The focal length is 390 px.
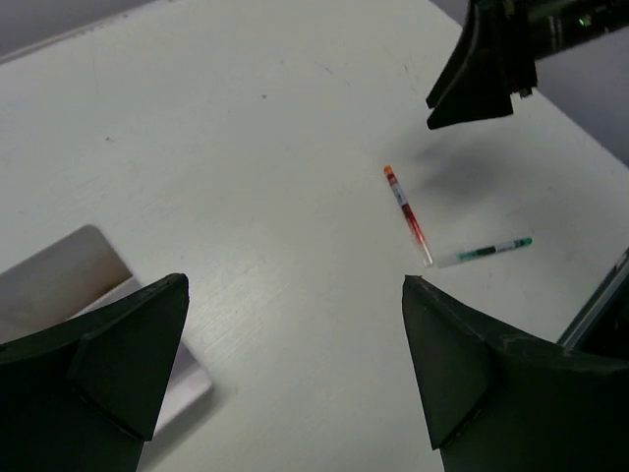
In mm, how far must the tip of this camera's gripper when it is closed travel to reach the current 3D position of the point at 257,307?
274

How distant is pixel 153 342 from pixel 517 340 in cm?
9.9

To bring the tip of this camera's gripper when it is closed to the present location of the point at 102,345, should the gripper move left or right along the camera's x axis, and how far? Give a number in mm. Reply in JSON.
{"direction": "left", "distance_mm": 42}

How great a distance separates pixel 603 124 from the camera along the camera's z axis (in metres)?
0.623

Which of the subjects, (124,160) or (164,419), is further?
(124,160)

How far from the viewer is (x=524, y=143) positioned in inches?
22.66

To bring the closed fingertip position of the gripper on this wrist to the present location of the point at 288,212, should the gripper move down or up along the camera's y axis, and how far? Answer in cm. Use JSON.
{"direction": "up", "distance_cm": 4.9}

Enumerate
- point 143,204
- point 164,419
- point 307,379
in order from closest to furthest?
point 164,419 → point 307,379 → point 143,204

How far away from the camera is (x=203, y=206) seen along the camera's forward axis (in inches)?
17.70

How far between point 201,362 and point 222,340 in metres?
0.029

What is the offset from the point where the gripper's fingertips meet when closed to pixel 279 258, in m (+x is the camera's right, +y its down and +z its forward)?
(-0.026, 0.004, 0.291)

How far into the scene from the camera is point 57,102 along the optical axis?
471 mm

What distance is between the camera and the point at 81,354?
81mm

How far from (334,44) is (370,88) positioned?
94 mm

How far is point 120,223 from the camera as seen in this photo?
0.425 m

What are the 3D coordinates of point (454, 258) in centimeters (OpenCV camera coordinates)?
(18.3, 2.3, 47.7)

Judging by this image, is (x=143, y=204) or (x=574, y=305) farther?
(x=574, y=305)

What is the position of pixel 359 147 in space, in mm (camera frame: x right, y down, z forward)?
(70, -125, 521)

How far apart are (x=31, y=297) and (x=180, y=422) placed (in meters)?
0.171

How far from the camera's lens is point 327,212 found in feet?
1.553

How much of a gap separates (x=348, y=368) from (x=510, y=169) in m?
0.372

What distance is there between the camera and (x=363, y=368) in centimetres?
40.7

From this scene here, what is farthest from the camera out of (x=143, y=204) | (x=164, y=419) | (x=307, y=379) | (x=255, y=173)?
(x=255, y=173)

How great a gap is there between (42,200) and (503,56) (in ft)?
1.579

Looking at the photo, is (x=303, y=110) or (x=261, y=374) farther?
(x=303, y=110)

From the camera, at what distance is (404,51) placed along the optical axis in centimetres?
61.2

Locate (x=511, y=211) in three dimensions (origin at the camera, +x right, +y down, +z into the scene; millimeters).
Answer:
(278, -38, 521)
